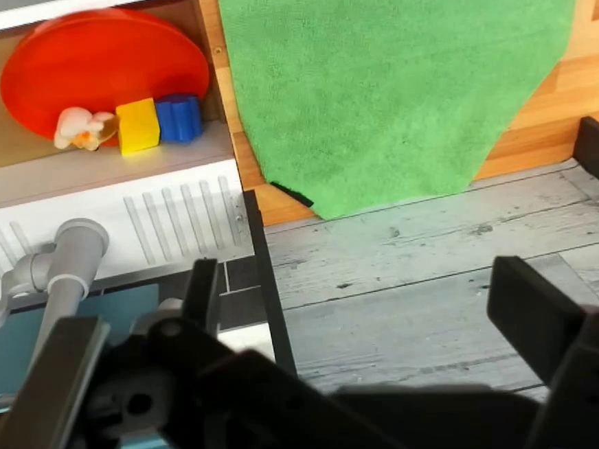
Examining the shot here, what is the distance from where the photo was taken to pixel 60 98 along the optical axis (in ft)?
1.548

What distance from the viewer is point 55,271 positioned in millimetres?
431

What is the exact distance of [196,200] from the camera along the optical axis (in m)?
0.492

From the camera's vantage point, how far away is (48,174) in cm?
50.4

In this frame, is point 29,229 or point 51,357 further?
point 29,229

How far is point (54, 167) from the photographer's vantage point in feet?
1.679

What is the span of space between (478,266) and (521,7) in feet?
0.787

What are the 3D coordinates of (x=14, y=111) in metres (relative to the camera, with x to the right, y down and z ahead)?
(-0.260, -0.103, 0.445)

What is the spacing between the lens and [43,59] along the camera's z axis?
42.5 cm

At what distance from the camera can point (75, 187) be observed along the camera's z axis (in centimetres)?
47.6

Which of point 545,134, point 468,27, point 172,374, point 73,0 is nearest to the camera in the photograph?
point 172,374

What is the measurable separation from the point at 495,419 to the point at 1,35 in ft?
1.684

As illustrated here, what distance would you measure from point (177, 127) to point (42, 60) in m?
0.133

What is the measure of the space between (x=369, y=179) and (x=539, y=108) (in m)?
0.195

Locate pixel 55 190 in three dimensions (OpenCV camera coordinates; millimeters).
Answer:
(-237, -33, 478)

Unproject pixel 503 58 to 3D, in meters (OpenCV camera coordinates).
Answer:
(0.192, -0.157, 0.487)

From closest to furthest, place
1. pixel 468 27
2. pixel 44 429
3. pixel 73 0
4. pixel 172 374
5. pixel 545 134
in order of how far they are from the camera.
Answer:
1. pixel 44 429
2. pixel 172 374
3. pixel 73 0
4. pixel 468 27
5. pixel 545 134

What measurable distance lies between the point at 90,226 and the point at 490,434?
0.461 m

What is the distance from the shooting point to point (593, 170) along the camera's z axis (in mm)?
578

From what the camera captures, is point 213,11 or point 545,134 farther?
point 545,134

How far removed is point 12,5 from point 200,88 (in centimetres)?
17.9

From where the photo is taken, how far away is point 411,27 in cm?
45.1

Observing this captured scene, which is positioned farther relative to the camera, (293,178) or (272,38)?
(293,178)
